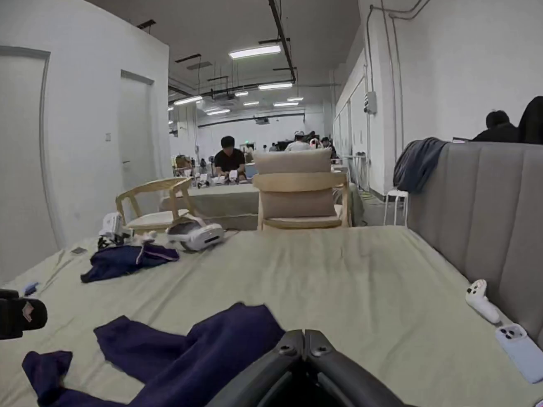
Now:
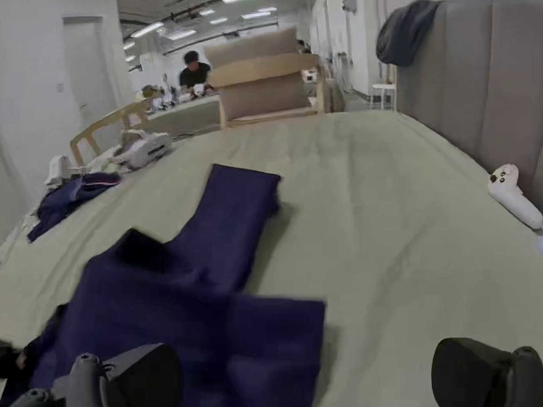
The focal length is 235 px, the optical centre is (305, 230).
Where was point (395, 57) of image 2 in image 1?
[408, 186]
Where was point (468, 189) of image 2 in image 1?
[450, 299]
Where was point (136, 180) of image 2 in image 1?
[197, 264]
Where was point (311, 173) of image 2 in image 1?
[343, 286]
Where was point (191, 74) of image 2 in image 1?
[226, 158]
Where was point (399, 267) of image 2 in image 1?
[397, 349]
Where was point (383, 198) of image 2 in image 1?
[390, 307]
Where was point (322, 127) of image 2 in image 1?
[348, 243]
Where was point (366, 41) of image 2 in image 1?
[384, 144]
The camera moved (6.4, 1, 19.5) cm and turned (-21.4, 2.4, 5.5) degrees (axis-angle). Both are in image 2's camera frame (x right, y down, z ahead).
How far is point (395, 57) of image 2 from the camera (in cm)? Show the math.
In image 1: (408, 186)
Lens distortion: too large to triangulate
Depth ≈ 54.1 cm
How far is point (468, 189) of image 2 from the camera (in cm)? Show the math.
In image 1: (450, 299)
Lens distortion: too large to triangulate
Depth ≈ 32.5 cm
